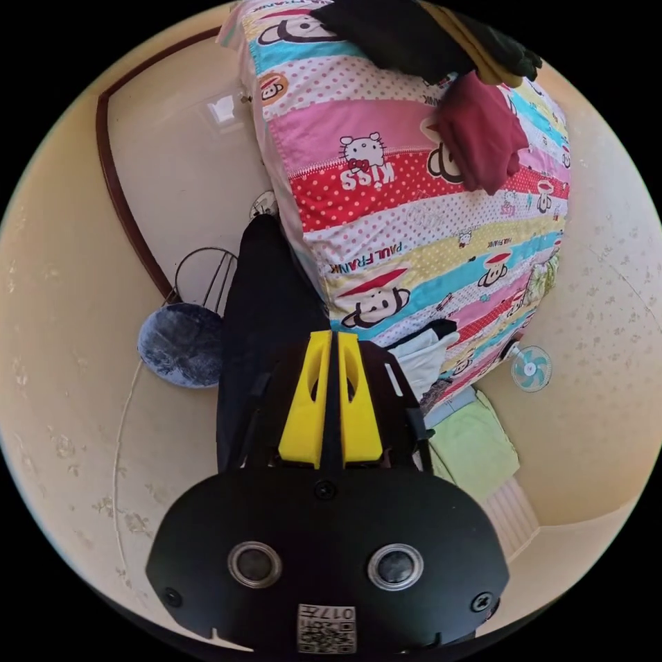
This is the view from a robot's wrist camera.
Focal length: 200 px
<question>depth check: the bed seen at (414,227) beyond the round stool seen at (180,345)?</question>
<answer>No.</answer>
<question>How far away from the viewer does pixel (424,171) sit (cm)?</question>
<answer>Depth: 32.2 centimeters.</answer>
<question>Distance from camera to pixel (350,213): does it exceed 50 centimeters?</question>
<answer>No.</answer>
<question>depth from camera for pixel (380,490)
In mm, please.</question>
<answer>About 45 millimeters from the camera.</answer>
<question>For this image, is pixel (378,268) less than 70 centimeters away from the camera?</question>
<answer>Yes.</answer>
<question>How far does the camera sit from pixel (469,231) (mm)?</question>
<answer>Its depth is about 461 millimeters.</answer>
